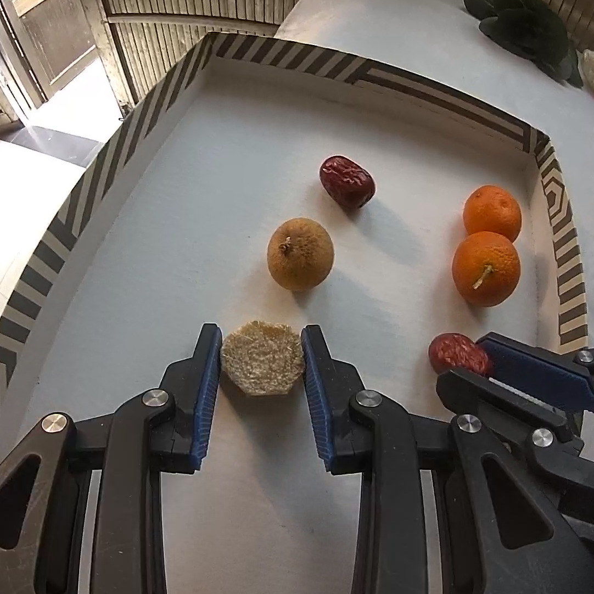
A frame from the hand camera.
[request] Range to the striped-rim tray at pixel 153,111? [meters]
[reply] Around 0.153 m.
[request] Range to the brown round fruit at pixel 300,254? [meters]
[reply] Around 0.119 m.
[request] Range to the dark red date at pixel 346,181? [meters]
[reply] Around 0.143 m.
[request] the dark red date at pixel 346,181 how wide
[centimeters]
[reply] I'd put it at 2.7 cm.
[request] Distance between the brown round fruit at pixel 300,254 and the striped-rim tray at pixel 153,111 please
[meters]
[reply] Around 0.104 m.
